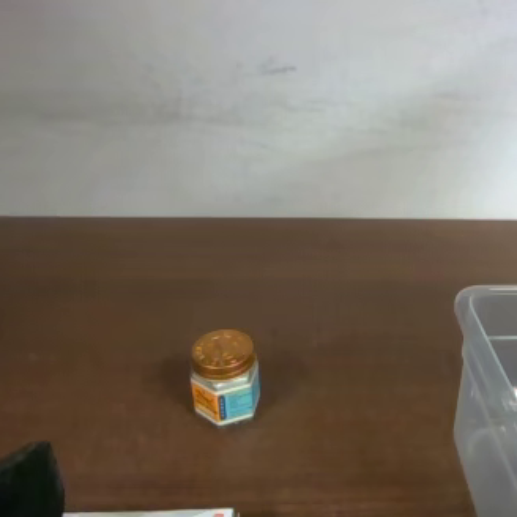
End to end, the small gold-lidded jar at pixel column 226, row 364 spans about 2.4 inches.
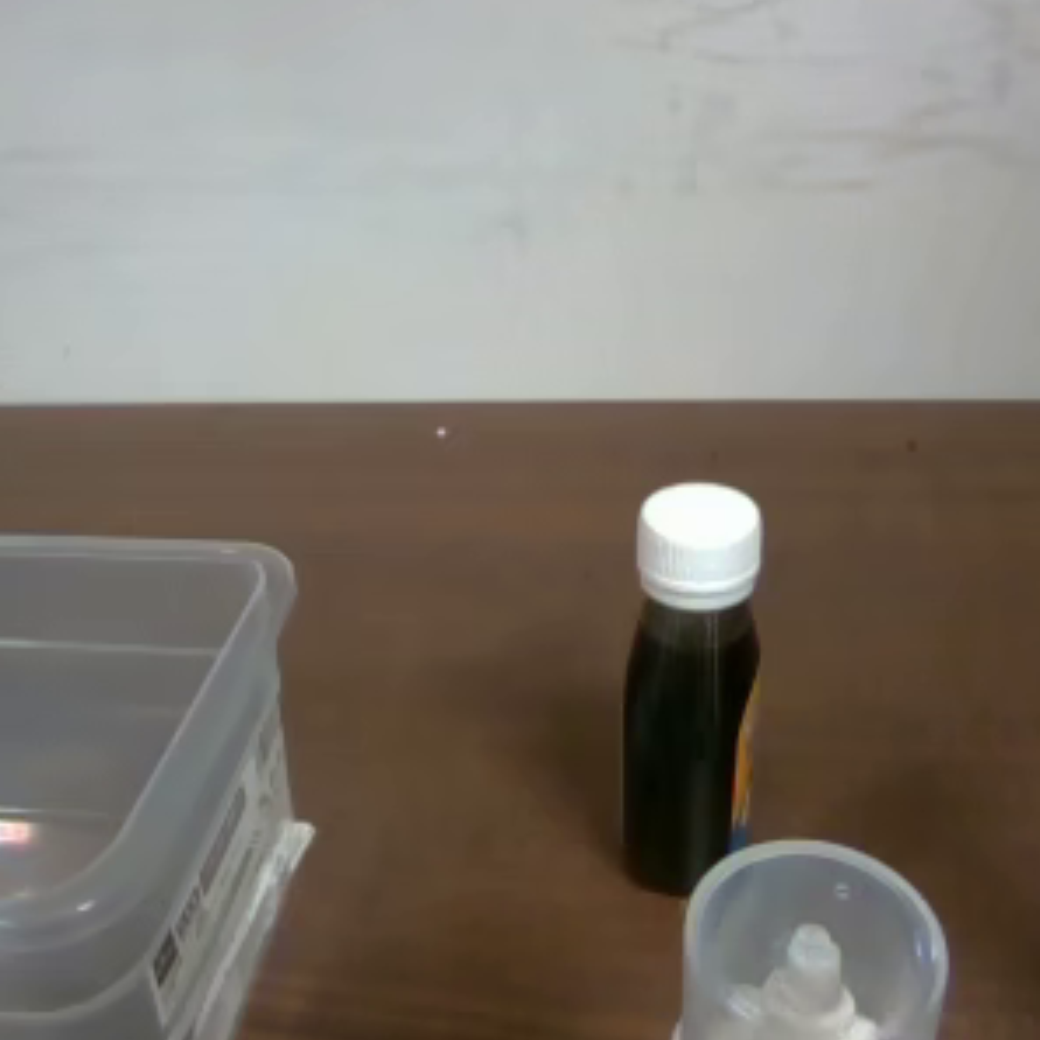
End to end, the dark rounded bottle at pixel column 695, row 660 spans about 4.5 inches.
